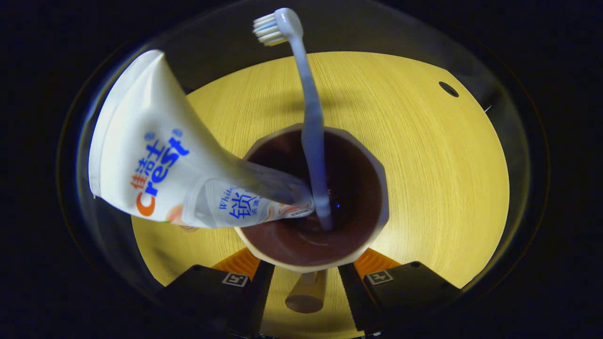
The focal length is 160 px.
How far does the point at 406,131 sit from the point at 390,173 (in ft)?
0.235

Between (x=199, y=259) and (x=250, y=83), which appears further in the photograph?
(x=250, y=83)

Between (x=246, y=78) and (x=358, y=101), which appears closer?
(x=358, y=101)

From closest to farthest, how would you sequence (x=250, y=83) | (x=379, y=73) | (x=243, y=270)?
(x=243, y=270), (x=379, y=73), (x=250, y=83)

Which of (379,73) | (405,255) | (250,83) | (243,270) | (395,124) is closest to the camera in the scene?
(243,270)

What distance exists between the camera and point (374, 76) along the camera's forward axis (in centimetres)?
18.6

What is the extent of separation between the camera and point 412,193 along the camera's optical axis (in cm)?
13.3

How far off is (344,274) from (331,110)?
20.1 centimetres

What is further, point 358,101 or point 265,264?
point 358,101

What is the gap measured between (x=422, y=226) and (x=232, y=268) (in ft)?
0.617

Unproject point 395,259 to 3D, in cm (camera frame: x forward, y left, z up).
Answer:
(11.8, -10.6, -11.0)

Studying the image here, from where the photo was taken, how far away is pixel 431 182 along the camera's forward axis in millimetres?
129

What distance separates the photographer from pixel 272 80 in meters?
0.223

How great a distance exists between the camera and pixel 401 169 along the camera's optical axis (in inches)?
5.62

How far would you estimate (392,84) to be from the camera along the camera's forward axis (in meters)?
0.174

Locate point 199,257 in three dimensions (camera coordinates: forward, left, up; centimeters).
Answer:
(16.4, 16.5, -15.3)

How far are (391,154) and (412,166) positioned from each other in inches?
1.23

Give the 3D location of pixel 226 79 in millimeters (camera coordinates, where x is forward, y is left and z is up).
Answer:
(264, 185, 260)

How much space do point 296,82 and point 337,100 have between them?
86 millimetres

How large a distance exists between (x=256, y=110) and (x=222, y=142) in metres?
0.078

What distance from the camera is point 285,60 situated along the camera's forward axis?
0.781 feet

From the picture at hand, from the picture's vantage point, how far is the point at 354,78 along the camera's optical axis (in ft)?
0.625

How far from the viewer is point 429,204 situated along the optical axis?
124mm
